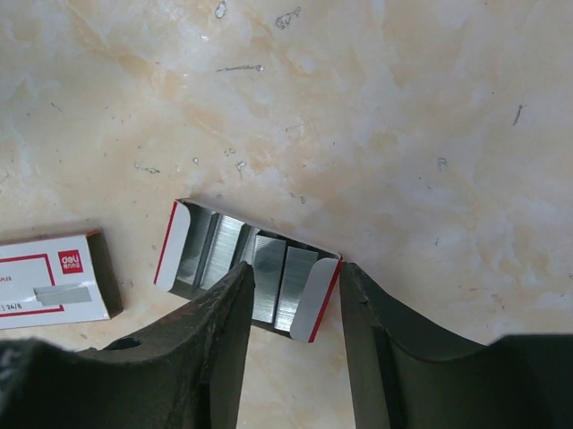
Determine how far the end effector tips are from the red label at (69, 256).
9.7 centimetres

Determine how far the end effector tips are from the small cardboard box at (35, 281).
11.5 centimetres

